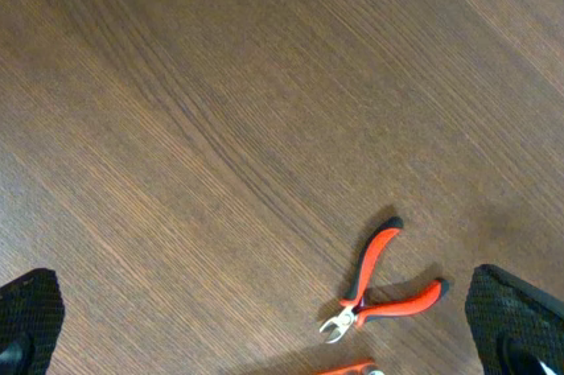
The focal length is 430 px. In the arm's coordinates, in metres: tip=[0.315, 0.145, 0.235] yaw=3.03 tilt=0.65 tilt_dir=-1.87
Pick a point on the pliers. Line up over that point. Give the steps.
Pliers: pixel (359, 313)
Spot straight below the gripper: (222, 237)
Error right in the image ≈ 0.107 m
Error up in the image ≈ -0.057 m
Image right, in the arm's axes = (cos(yaw), sin(yaw)) = (cos(3.03), sin(3.03)) = (-0.994, 0.111)
Image up, in the arm's axes = (-sin(yaw), cos(yaw)) = (-0.111, -0.994)
Move = error right · image right + error up · image up = 0.107 · (-0.994, 0.111) + (-0.057) · (-0.111, -0.994) = (-0.100, 0.069) m
Goal = tip + move = (0.315, 0.145) + (-0.100, 0.069) = (0.215, 0.214) m
Distance to move = √((-0.100)² + 0.069²) = 0.121 m
Lined up before the move (within 0.02 m)? 0.121 ≥ 0.02, so no
